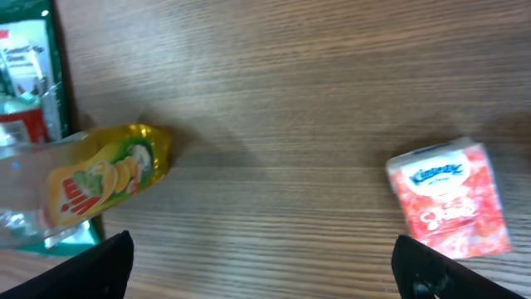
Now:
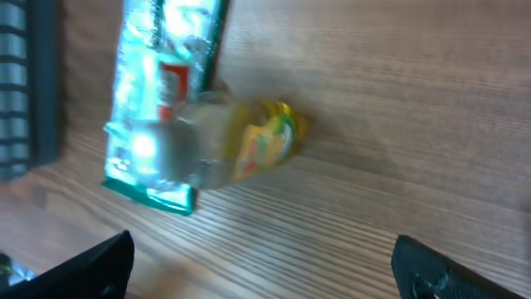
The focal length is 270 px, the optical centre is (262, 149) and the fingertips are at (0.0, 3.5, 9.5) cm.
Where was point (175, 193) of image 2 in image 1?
[77, 235]
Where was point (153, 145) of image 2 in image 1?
out of view
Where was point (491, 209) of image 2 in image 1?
[341, 172]
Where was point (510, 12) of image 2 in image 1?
out of view
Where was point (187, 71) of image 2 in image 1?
[40, 113]
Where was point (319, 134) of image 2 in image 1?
[183, 142]
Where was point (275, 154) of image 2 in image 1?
[130, 178]
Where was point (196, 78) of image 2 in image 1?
[54, 118]
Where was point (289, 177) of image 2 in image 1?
[172, 189]
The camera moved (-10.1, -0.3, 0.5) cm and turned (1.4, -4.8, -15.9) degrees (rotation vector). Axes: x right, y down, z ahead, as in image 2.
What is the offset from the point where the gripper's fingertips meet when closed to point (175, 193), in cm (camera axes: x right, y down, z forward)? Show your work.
Same point in image 1: (77, 235)
Lens distortion: small
Corrected for the turn = (77, 235) rotated by (-1.4, 4.8, 15.9) degrees = (91, 189)
Disparity in x = 91 - 175 = -84 px
Pixels from centre = 91 - 262 = -171 px
Depth = (focal length × move right - pixels from centre × move ahead) / disparity = (270 × (-10.1) - (-171) × 0.5) / (-84) = (-2727 - (-85.5)) / (-84) = -2641.5 / (-84) = 31.4 cm
Right of the camera = (x - centre x) × depth / focal length = (175 - 262) × 31.4 / 270 = -10.1 cm
Down from the camera = (y - centre y) × depth / focal length = (193 - 149) × 31.4 / 270 = 5.1 cm
Offset = (right, down, depth) - fingertips = (-10.1, 5.1, 31.4) - (0.0, 3.5, 9.5) = (-10.1, 1.6, 21.9) cm
Is that point where the fingertips would close? no
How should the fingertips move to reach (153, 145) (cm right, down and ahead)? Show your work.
Same point in image 1: out of view, so can't triangulate
Depth ≈ 11.2 cm
Right of the camera = (x - centre x) × depth / focal length = (153 - 262) × 11.2 / 270 = -4.5 cm
Down from the camera = (y - centre y) × depth / focal length = (145 - 149) × 11.2 / 270 = -0.2 cm
Offset = (right, down, depth) - fingertips = (-4.5, -0.2, 11.2) - (0.0, 3.5, 9.5) = (-4.5, -3.7, 1.7) cm
Is that point where the fingertips would close? no
